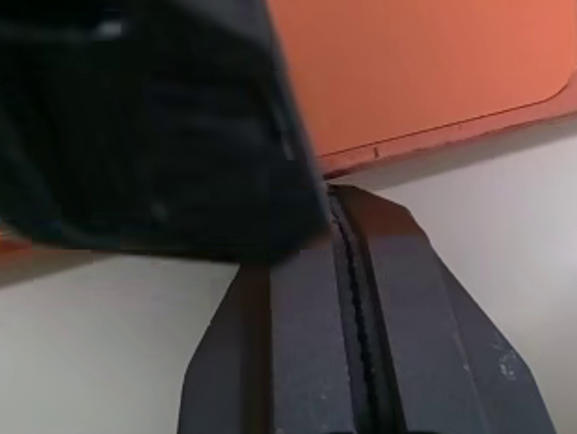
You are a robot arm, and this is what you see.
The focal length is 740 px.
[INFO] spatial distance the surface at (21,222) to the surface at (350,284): 0.032 m
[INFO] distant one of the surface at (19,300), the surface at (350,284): the surface at (19,300)
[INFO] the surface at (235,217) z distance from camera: 0.070 m
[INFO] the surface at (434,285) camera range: 0.072 m
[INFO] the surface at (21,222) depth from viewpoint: 0.064 m
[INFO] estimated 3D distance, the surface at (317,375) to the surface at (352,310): 0.009 m
